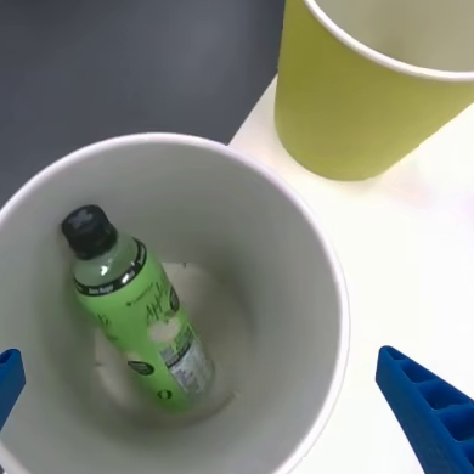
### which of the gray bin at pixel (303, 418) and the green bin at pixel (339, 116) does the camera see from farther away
the green bin

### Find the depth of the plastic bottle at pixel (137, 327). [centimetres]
roughly 33.0 cm

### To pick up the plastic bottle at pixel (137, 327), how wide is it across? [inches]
roughly 2.3 in

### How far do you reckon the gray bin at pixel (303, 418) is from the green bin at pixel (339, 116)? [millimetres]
roughly 243 mm

